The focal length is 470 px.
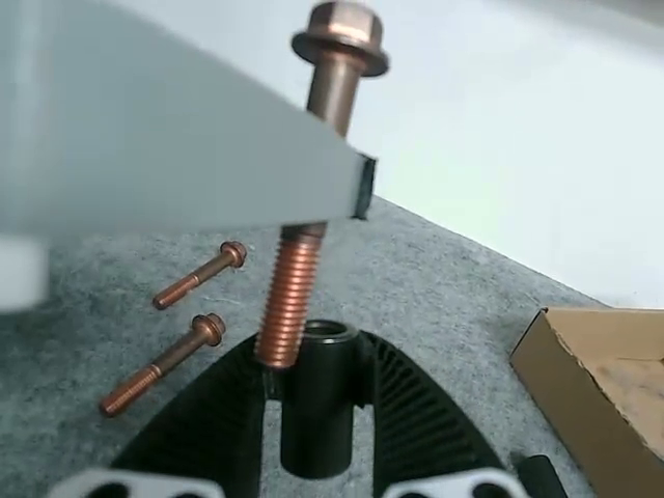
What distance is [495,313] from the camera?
14.88 inches

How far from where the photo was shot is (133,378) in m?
0.233

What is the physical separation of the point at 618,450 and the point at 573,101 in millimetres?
271

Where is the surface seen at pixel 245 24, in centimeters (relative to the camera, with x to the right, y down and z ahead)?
(-10.2, -23.0, 48.1)

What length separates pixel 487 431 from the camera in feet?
0.903

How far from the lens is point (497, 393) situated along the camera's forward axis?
0.303 metres

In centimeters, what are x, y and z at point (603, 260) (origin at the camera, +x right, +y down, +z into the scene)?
(23.5, 1.0, 42.6)

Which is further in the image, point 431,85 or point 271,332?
point 431,85

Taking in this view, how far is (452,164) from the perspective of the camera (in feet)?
1.471

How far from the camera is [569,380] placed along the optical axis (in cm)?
28.0

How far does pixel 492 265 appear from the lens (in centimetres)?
44.0

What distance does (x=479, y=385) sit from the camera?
1.002 ft

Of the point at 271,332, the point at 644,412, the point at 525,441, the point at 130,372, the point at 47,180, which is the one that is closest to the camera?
the point at 47,180

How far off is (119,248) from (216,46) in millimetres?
291

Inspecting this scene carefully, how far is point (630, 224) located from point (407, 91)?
22.9cm

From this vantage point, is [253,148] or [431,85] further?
[431,85]

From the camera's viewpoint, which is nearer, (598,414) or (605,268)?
(598,414)

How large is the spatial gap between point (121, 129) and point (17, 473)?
8.11 inches

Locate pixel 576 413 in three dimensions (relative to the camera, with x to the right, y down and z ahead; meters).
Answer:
(0.135, 0.096, 0.275)

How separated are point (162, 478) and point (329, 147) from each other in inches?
2.25

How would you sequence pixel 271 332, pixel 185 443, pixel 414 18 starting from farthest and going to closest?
pixel 414 18 > pixel 271 332 > pixel 185 443

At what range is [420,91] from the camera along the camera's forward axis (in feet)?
1.424

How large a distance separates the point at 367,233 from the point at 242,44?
0.248 m
